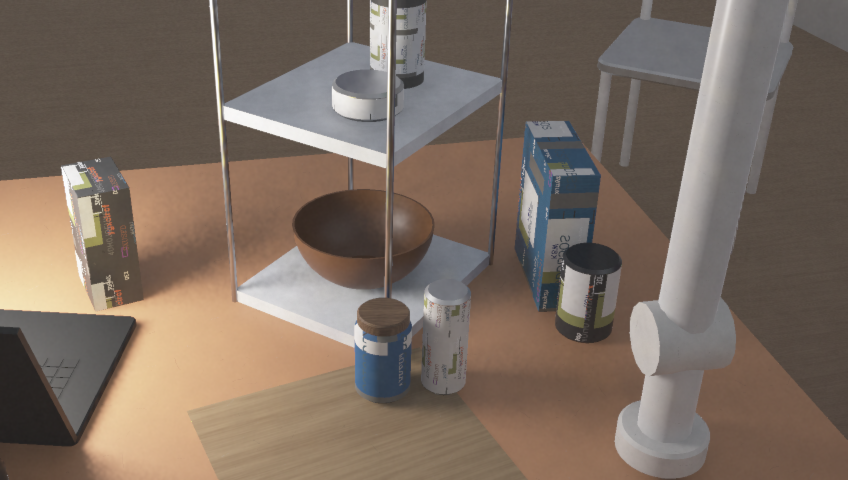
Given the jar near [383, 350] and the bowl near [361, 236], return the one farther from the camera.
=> bowl
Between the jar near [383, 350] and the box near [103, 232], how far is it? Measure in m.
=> 0.40
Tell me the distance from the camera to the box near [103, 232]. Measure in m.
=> 1.30
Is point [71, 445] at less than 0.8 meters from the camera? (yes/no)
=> No.
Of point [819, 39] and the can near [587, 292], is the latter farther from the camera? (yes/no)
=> No.
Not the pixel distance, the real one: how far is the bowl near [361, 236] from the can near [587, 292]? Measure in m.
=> 0.35
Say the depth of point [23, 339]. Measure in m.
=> 0.97
